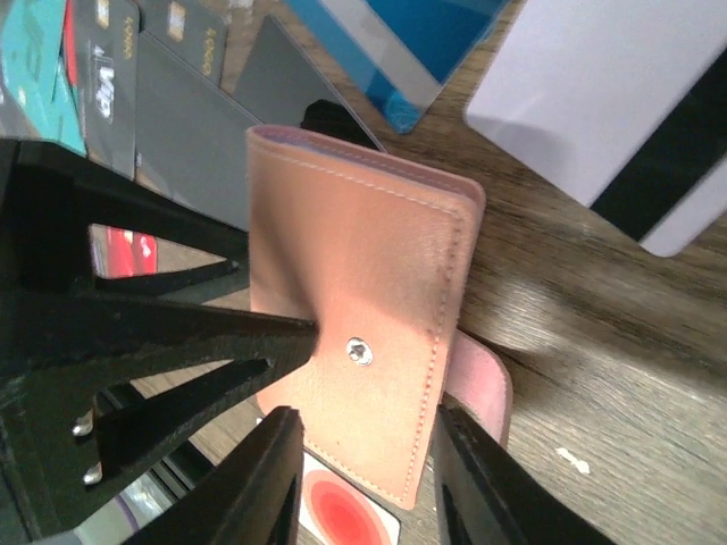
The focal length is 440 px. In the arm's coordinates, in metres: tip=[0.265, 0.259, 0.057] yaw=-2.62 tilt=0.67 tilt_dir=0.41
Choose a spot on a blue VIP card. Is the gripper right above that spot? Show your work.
Blue VIP card: pixel (400, 48)
Going straight down, the gripper lands at: (427, 380)
Offset right in the picture ≈ -0.021 m
Offset up in the picture ≈ 0.079 m
Picture right, in the arm's axes = (cos(yaw), sin(yaw)) = (cos(-2.62), sin(-2.62)) = (-0.867, -0.498)
Picture up, in the arm's axes = (-sin(yaw), cos(yaw)) = (0.498, -0.867)
Move = offset right * picture right + offset up * picture up = -0.021 * (-0.867, -0.498) + 0.079 * (0.498, -0.867) = (0.058, -0.058) m
Target = tip + move = (0.265, 0.259) + (0.058, -0.058) = (0.323, 0.201) m
Distance to move = sqrt(0.058^2 + (-0.058)^2) = 0.082 m
Lined up (within 0.02 m)? 0.082 >= 0.02, so no
